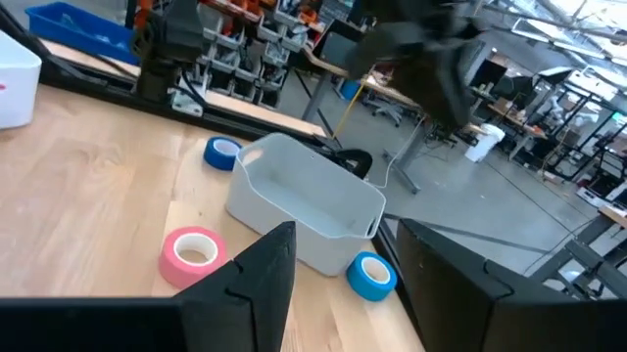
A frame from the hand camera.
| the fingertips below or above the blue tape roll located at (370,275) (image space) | above |
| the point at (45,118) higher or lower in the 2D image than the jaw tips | higher |
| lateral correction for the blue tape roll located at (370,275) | right 6 centimetres |
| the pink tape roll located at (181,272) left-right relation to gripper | left |
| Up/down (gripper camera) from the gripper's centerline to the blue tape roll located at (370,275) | down |
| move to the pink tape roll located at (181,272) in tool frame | left 14 centimetres; down 13 centimetres; forward 15 centimetres |
